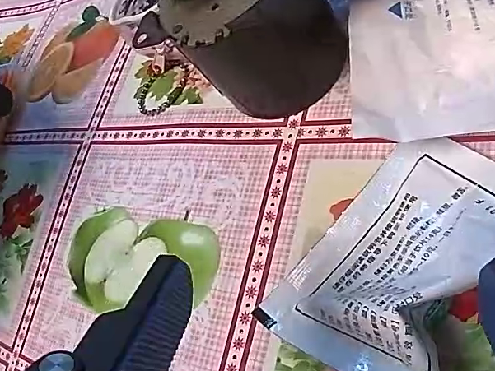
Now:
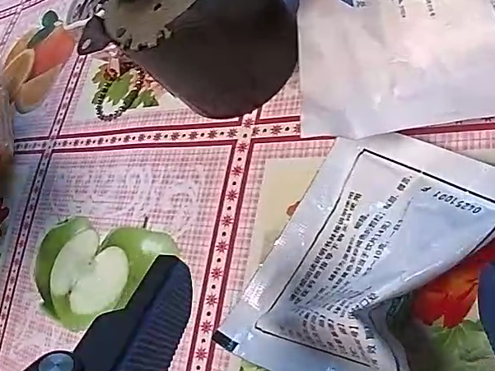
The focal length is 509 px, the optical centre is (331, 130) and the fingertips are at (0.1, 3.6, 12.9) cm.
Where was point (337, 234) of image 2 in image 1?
[388, 232]
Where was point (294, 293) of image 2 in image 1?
[338, 282]
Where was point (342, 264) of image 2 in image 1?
[389, 261]
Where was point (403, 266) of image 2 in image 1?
[450, 272]
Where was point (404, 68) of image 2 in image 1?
[449, 79]
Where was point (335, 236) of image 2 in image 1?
[386, 233]
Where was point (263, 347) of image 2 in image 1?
[305, 333]
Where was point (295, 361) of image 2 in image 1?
[334, 350]
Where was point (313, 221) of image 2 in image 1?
[366, 217]
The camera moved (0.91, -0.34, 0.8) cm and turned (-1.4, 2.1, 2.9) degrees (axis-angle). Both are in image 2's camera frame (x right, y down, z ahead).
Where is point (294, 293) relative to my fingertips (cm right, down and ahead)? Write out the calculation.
In image 1: (338, 282)
Lens distortion: small
With the camera's turn undone = (338, 282) rotated by (1.4, -2.1, -2.9) degrees = (327, 268)
Disparity in x = 327 - 294 = 33 px
Pixels from centre = 327 - 331 = -4 px
Depth = (focal length * move right - pixels from centre * move ahead) / disparity = (509 * 0.91 - (-4) * 0.8) / 33 = (463.19 - (-3.2)) / 33 = 466.39 / 33 = 14.1 cm
Right of the camera ≈ -1.1 cm
Down from the camera ≈ 4.7 cm
From the fingertips = (right, down, depth) - fingertips = (-1.1, 4.7, 14.1) - (0.1, 3.6, 12.9) = (-1.2, 1.1, 1.2) cm
Between the fingers? maybe
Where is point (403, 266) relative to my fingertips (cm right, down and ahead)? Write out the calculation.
In image 1: (450, 272)
Lens distortion: too large to triangulate
Depth ≈ 13.4 cm
Right of the camera ≈ 2.0 cm
Down from the camera ≈ 3.7 cm
From the fingertips = (right, down, depth) - fingertips = (2.0, 3.7, 13.4) - (0.1, 3.6, 12.9) = (1.9, 0.1, 0.5) cm
Between the fingers? yes
